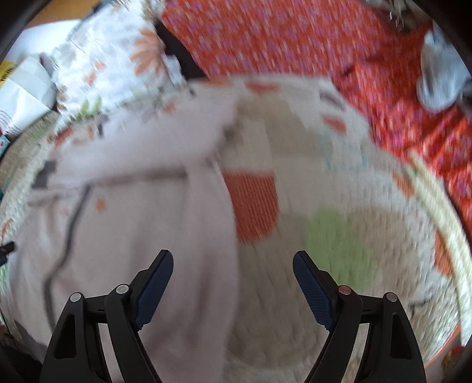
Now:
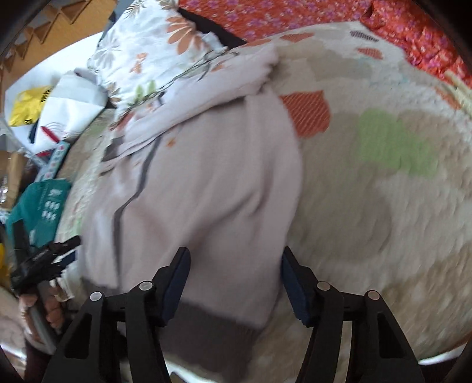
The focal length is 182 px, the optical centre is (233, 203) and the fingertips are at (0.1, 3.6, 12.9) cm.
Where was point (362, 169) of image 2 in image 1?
[299, 290]
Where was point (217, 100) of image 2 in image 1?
[157, 166]
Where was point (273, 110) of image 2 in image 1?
[217, 198]
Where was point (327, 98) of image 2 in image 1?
[278, 185]
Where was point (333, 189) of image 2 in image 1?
[270, 309]
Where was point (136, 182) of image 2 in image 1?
[62, 242]
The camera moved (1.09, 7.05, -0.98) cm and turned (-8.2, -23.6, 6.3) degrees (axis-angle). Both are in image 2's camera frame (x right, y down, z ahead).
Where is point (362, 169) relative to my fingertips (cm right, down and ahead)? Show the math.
Same point in image 1: (299, 290)
Lens distortion: too large to triangulate
Depth ~ 11.6 cm
Right of the camera ~ 10.2 cm
Down from the camera ~ -2.6 cm
From the fingertips = (right, down, depth) - fingertips = (10.2, -2.6, 11.6) - (0.1, 3.6, 12.9) = (10.1, -6.2, -1.3) cm
Would closing now pinch that exact spot? no
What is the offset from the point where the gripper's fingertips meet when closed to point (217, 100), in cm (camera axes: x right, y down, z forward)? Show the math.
Same point in image 1: (157, 166)
Lens distortion: too large to triangulate
Depth ~ 21.1 cm
Right of the camera ~ -2.0 cm
Down from the camera ~ -13.5 cm
From the fingertips = (right, down, depth) - fingertips = (-2.0, -13.5, 21.1) - (0.1, 3.6, 12.9) = (-2.1, -17.1, 8.2) cm
Would closing now pinch that exact spot? no
